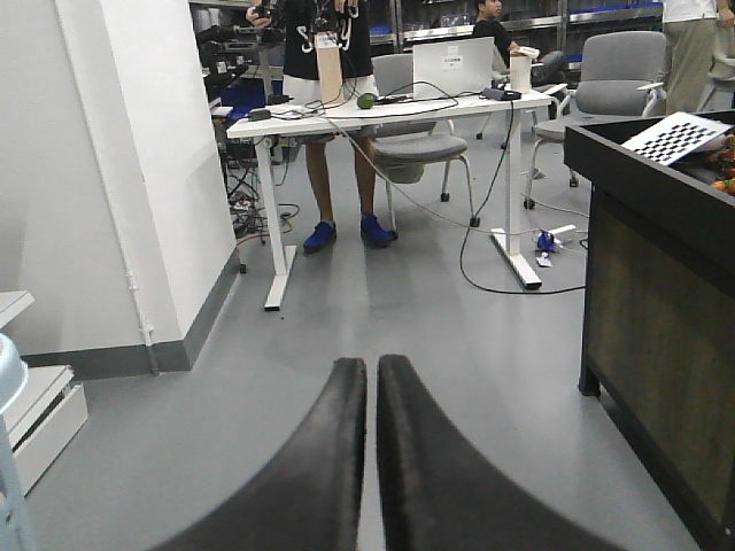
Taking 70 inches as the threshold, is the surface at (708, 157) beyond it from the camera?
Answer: No.
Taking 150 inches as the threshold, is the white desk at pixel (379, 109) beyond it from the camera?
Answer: No.
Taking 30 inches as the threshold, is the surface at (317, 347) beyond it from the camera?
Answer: Yes.
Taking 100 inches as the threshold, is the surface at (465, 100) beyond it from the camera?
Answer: No.
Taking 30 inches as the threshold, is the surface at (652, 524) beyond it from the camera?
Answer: Yes.
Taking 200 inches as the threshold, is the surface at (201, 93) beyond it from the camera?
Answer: No.
